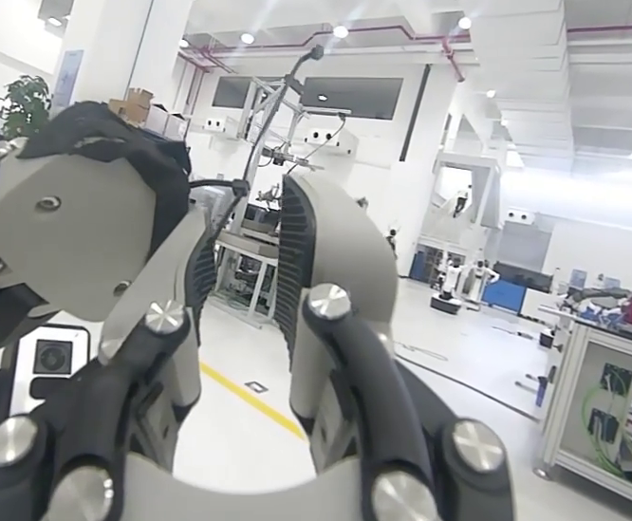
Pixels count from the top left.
- I'm checking: pixel (x=525, y=199) further than 20 m from the camera? Reply YES or NO.
- NO
- I'm checking: pixel (x=410, y=222) further than 20 m from the camera? Reply YES or NO.
- NO
- I'm checking: pixel (x=629, y=482) further than 1.7 m from the camera? Reply YES or NO.
- YES
- I'm checking: pixel (x=242, y=39) further than 10 m from the camera? Reply YES or NO.
- NO
- I'm checking: pixel (x=63, y=171) further than 0.06 m from the camera? Reply YES or NO.
- YES
- I'm checking: pixel (x=410, y=243) further than 15 m from the camera? Reply YES or NO.
- NO
- Q: distance between pixel (x=63, y=171) and pixel (x=629, y=482)?
- 3.38 m
- Give the depth of pixel (x=554, y=293) relative to the camera.
- 7.57 m
